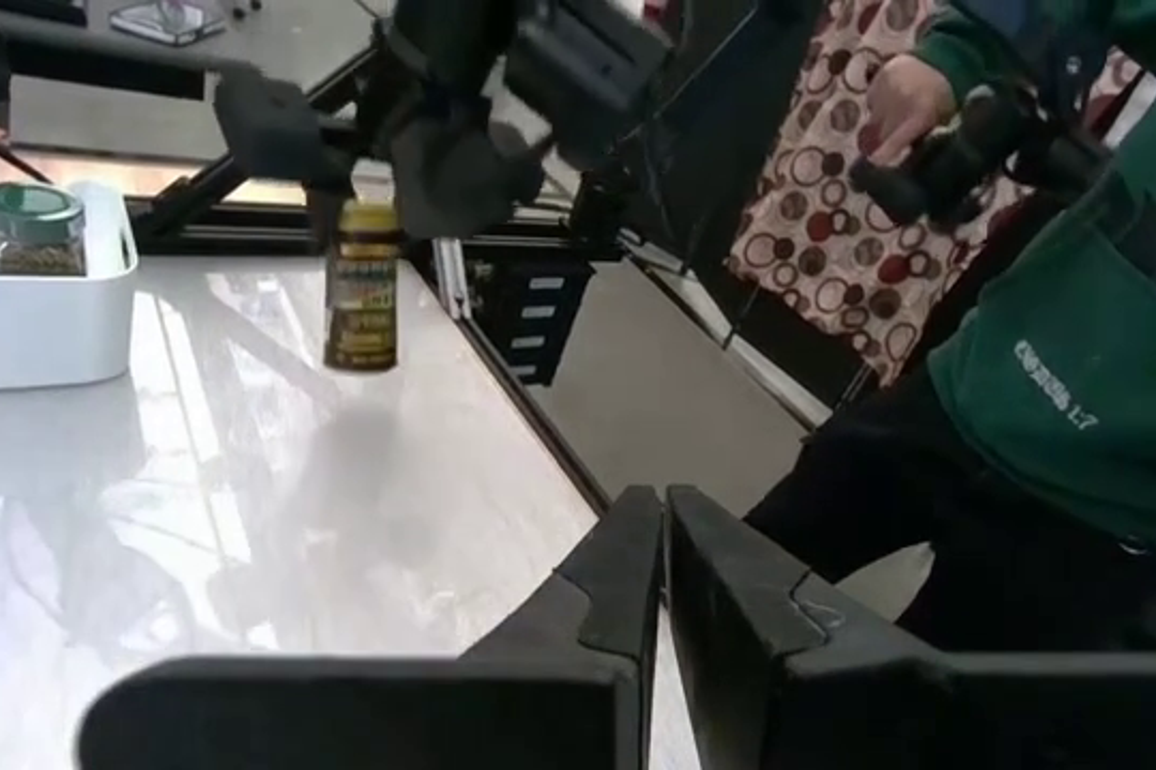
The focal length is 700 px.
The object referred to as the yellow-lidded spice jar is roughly eleven centimetres long.
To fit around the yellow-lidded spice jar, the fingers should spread four centimetres.
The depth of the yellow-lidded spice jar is forty-four centimetres.
